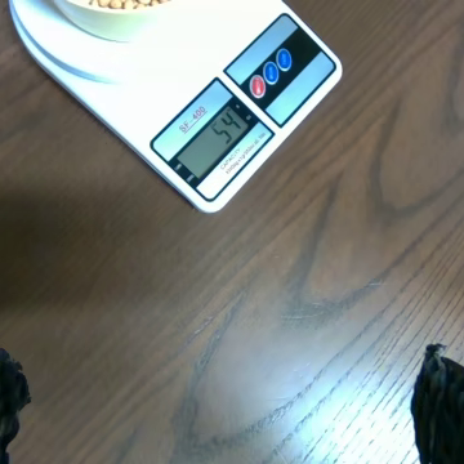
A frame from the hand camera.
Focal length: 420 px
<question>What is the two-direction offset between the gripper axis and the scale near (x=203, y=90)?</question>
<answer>Pointing the fingers straight at the scale calls for a shift of 0.5 inches left and 1.4 inches up.</answer>
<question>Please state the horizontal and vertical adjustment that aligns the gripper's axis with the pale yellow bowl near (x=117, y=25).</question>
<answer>Before approaching the pale yellow bowl, the arm must first move 2.3 inches left and 2.9 inches up.</answer>
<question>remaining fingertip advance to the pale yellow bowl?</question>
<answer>The forward distance from the fingertips along the approach axis to the pale yellow bowl is 7.6 inches.</answer>
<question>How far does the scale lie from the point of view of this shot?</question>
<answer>In camera coordinates, the scale has a depth of 11.0 inches.</answer>
